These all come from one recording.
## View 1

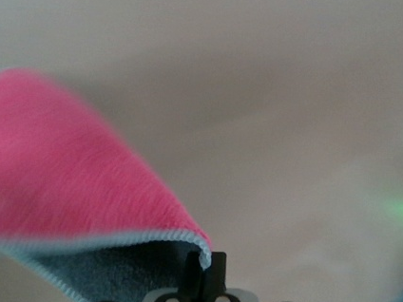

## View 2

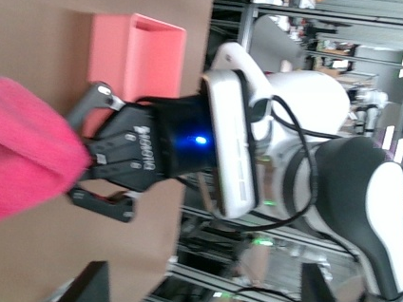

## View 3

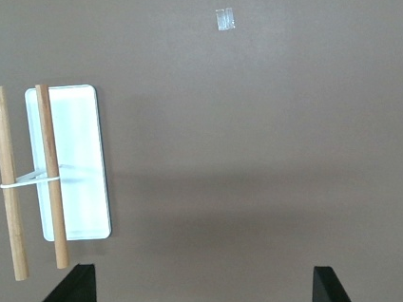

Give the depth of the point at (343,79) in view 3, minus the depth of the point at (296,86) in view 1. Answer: -87mm
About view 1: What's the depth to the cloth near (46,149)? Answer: 201mm
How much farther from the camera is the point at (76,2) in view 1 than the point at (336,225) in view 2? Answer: 82mm
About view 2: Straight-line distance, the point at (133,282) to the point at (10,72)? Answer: 841mm
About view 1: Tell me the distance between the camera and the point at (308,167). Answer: 678mm
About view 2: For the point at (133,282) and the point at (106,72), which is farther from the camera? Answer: the point at (133,282)
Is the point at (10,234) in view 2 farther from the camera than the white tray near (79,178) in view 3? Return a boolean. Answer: true
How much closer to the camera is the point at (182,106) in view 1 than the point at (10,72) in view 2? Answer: 99mm
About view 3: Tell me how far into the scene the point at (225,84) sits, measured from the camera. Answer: 542mm
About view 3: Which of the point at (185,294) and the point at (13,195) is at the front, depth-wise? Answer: the point at (13,195)
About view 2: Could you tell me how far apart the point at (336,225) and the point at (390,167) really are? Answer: 77mm
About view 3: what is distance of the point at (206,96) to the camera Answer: 548mm
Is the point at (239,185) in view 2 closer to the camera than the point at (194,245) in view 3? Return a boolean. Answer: true
